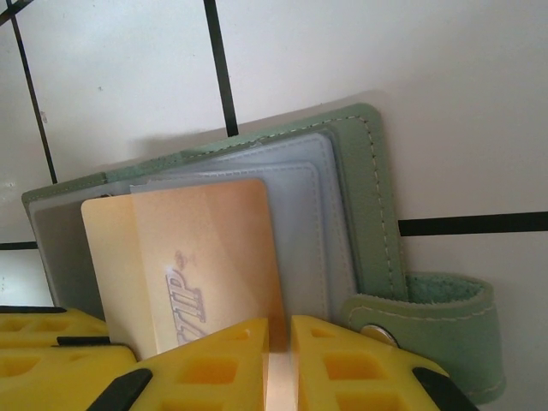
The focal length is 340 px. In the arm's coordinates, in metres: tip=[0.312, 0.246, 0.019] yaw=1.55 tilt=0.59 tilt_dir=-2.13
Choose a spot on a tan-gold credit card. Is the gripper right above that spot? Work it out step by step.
Tan-gold credit card: pixel (185, 265)
Where the gripper would land: (281, 333)
Gap right in the picture ~ -0.024 m
Gap up in the picture ~ 0.018 m
Picture right, in the arm's axes = (cos(yaw), sin(yaw)) = (cos(1.55), sin(1.55)) = (0.021, 1.000)
Picture up, in the arm's axes = (-sin(yaw), cos(yaw)) = (-1.000, 0.021)
Move = gap right * picture right + gap up * picture up = -0.024 * (0.021, 1.000) + 0.018 * (-1.000, 0.021) = (-0.019, -0.024) m
Target = tip + move = (0.312, 0.246) + (-0.019, -0.024) = (0.293, 0.222) m
Distance to move = sqrt((-0.019)**2 + (-0.024)**2) = 0.031 m
Lined up (within 0.02 m)? 0.031 >= 0.02, so no
